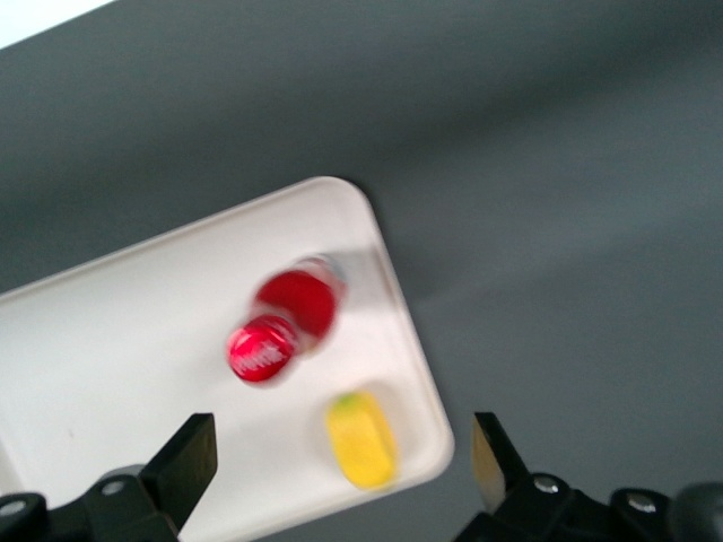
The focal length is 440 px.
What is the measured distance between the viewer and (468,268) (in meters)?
0.36

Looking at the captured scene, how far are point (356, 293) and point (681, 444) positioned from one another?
1.033 ft

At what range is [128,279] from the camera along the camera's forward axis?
1.162 feet

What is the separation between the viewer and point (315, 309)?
0.24 meters

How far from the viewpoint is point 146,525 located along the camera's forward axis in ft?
0.28

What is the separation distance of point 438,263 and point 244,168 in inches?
6.83

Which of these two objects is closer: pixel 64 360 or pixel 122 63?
pixel 122 63

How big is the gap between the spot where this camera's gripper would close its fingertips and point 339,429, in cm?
18.7

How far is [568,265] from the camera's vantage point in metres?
0.36

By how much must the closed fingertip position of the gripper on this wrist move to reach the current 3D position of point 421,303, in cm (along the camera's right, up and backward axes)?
(5.5, 2.7, -20.4)

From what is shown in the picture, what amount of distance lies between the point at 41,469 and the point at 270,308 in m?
0.32

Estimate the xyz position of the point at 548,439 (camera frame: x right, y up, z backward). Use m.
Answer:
(0.157, -0.146, -0.374)

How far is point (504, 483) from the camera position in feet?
0.33

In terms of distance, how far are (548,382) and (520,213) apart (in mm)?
145

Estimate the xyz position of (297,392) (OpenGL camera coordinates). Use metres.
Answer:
(-0.058, -0.101, -0.365)

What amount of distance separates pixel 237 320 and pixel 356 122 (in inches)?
7.35

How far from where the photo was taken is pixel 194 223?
0.35 m

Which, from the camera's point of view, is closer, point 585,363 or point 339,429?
point 339,429

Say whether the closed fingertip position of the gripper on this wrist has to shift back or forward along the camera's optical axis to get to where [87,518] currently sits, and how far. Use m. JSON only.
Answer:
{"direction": "back", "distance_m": 0.066}

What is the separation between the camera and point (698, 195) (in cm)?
35.3

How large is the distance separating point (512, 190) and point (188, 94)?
0.880 feet

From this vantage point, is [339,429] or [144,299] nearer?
[339,429]

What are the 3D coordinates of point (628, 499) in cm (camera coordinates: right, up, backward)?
(5.4, -4.7, -8.9)

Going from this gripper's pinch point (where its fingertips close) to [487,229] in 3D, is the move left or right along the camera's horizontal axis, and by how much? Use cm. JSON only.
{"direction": "right", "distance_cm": 10.8}

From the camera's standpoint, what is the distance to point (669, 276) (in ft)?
1.18
